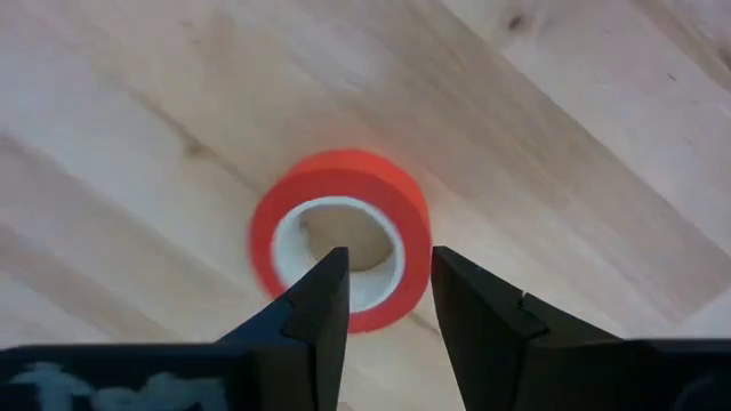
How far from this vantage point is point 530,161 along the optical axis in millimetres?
129

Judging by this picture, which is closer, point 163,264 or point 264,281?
point 264,281

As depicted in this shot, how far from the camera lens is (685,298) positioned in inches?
5.48

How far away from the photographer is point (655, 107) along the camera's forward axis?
4.65 inches

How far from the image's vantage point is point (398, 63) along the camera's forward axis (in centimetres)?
12.3

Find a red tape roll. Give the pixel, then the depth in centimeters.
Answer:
(339, 238), 14.8 centimeters

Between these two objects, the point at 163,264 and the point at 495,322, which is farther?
the point at 163,264

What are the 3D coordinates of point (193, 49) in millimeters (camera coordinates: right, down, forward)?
(-60, -55, 130)

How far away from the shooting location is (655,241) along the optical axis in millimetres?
133

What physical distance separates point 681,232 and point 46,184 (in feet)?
0.82

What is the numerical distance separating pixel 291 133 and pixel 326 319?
8.5 centimetres

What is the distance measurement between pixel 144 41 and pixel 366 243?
0.11 m

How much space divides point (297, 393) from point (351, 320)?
0.09m

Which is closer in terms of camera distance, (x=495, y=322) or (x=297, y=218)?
(x=495, y=322)

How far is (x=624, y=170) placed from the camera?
0.413ft

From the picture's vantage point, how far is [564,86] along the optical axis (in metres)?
0.12

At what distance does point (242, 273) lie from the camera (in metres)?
0.16

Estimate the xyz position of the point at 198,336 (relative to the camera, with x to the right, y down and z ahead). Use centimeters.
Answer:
(-7.9, 6.2, 17.6)
